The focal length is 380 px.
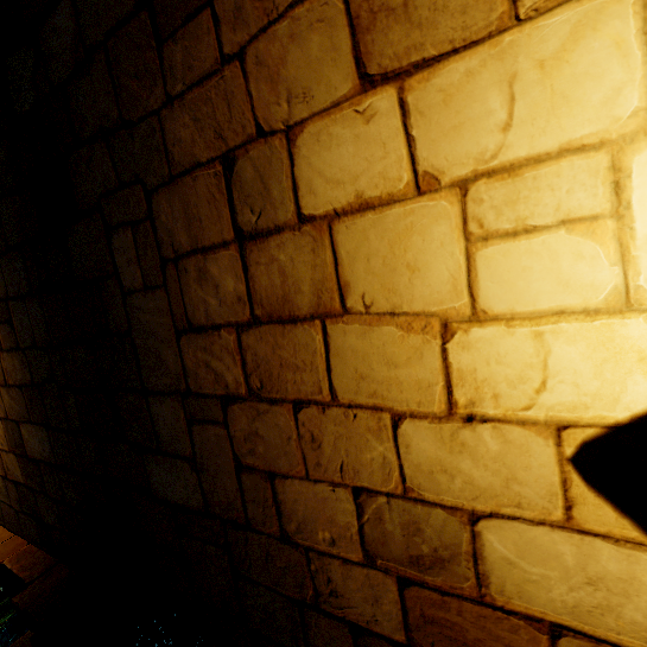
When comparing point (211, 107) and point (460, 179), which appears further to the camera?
point (211, 107)

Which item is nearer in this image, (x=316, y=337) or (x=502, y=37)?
(x=502, y=37)

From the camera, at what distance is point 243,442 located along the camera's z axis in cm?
175

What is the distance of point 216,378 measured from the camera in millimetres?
1760

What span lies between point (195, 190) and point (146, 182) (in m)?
0.34

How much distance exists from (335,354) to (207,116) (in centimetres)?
105

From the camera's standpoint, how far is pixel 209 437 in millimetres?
1884

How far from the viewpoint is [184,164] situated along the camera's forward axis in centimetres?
158

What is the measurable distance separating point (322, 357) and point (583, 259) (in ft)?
2.79

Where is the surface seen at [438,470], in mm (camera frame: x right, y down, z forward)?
(377, 483, 1268)

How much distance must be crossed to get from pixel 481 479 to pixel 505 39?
1.21 m

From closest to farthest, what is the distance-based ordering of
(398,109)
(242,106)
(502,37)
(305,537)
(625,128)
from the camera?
(625,128)
(502,37)
(398,109)
(242,106)
(305,537)

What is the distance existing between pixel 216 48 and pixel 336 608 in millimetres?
2312

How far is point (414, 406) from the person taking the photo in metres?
1.26

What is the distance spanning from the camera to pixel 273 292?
4.83ft

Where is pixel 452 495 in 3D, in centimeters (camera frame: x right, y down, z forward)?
(42, 56, 126)

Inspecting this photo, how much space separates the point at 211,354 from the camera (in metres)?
1.74

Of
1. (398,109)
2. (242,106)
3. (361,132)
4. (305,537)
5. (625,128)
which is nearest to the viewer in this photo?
(625,128)

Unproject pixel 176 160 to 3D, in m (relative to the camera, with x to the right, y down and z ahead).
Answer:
(-0.63, -0.70, 1.61)

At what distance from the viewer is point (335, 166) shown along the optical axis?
123 centimetres

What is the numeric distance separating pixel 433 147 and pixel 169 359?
1.56 m

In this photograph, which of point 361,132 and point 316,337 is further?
point 316,337

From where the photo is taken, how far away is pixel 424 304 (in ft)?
3.85
